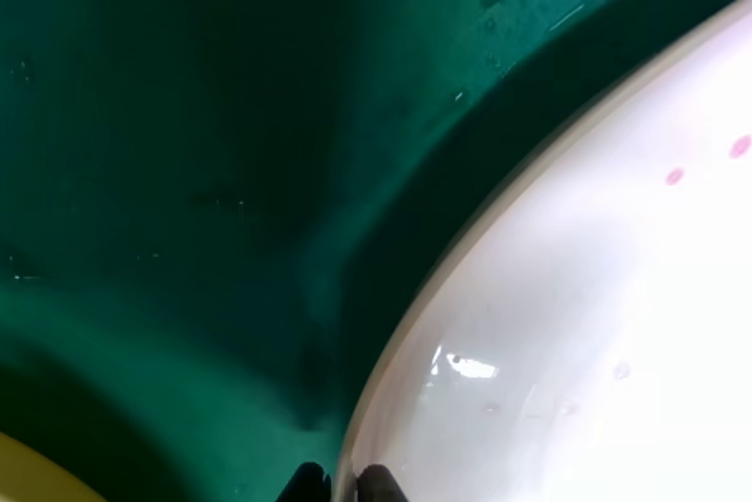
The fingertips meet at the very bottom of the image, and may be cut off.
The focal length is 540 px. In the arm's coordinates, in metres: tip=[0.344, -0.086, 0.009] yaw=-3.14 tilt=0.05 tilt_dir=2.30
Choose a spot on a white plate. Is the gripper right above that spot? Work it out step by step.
White plate: pixel (640, 332)
Where the gripper would land: (337, 458)
Offset right in the image ≈ 0.053 m
Offset up in the image ≈ 0.026 m
Image right, in the arm's axes = (cos(yaw), sin(yaw)) = (cos(-3.14), sin(-3.14)) = (-1.000, -0.002)
Image up, in the arm's axes = (-sin(yaw), cos(yaw)) = (0.002, -1.000)
Move = offset right · image right + offset up · image up = 0.053 · (-1.000, -0.002) + 0.026 · (0.002, -1.000) = (-0.053, -0.026) m
New position = tip + move = (0.344, -0.086) + (-0.053, -0.026) = (0.291, -0.112) m
Length of the move = √((-0.053)² + (-0.026)²) = 0.059 m
Lined up (within 0.02 m)? 0.059 ≥ 0.02, so no
